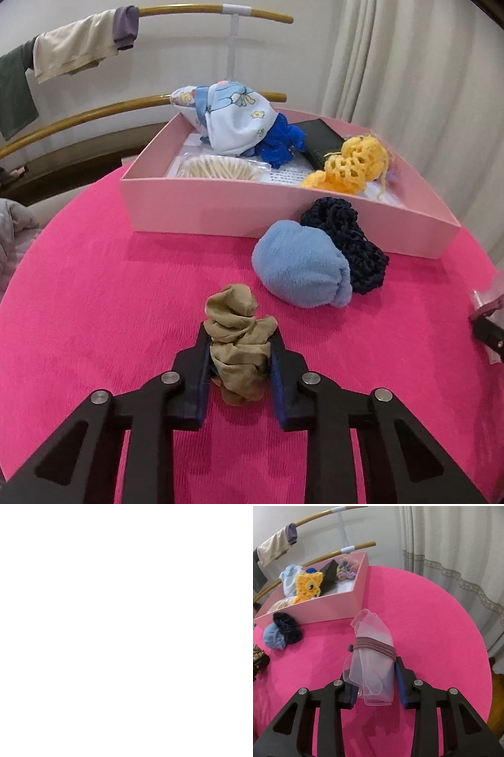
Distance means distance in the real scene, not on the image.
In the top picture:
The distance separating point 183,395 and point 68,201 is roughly 129.9 centimeters.
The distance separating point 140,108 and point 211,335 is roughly 109.7 centimeters.
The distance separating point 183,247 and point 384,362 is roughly 15.9 centimeters.
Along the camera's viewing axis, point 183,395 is 6.9 centimeters out.
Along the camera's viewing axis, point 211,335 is 10.4 centimeters out.
